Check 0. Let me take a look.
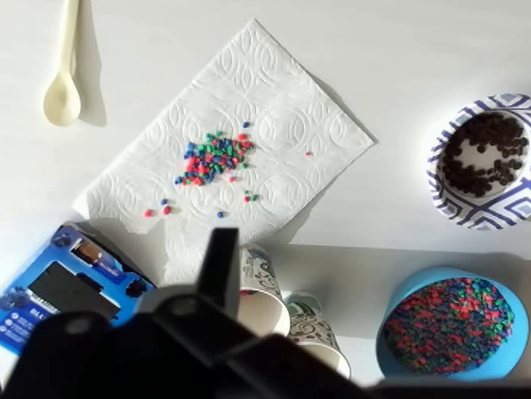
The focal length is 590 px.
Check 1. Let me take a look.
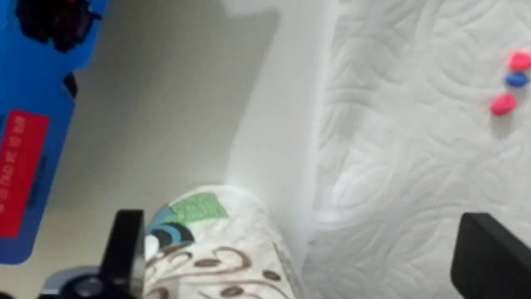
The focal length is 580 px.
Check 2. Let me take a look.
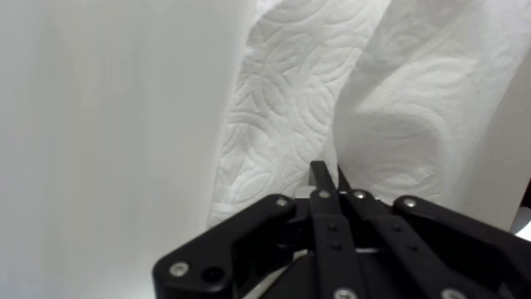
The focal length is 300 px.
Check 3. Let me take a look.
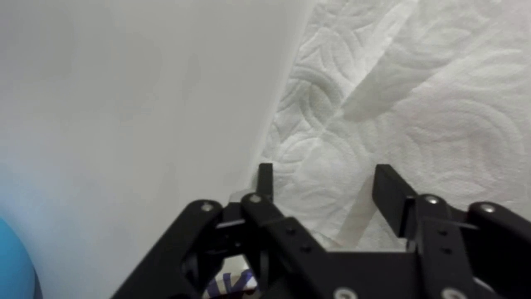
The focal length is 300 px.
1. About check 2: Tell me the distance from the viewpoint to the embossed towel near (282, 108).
161 millimeters.
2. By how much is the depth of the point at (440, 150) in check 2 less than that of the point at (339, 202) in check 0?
460 millimeters.
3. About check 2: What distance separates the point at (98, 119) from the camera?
145 millimeters.
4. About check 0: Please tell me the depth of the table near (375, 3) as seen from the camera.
562 millimeters.
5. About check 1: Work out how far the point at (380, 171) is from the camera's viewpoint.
256 millimeters.
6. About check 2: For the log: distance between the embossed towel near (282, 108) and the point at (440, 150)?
110 millimeters.
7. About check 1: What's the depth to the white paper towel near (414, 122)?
250 millimeters.
